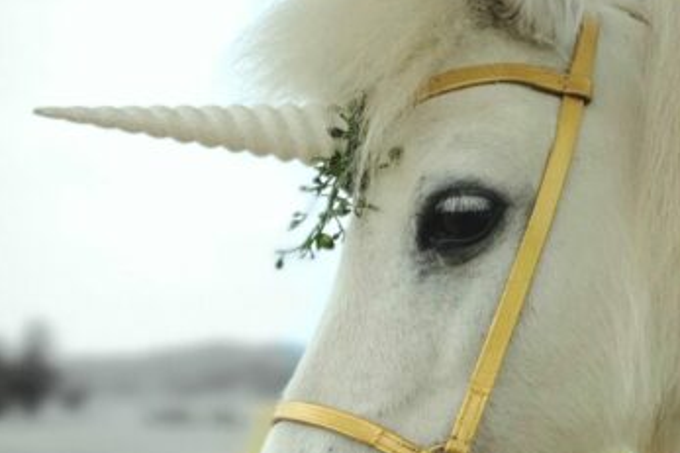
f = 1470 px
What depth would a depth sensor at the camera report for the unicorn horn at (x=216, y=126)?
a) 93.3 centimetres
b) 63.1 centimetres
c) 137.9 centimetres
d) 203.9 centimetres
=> a
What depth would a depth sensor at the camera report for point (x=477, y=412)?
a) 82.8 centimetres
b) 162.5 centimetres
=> a
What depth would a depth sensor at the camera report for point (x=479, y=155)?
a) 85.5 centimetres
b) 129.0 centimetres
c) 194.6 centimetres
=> a
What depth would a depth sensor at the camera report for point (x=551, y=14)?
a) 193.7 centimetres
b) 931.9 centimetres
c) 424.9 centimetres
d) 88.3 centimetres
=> d
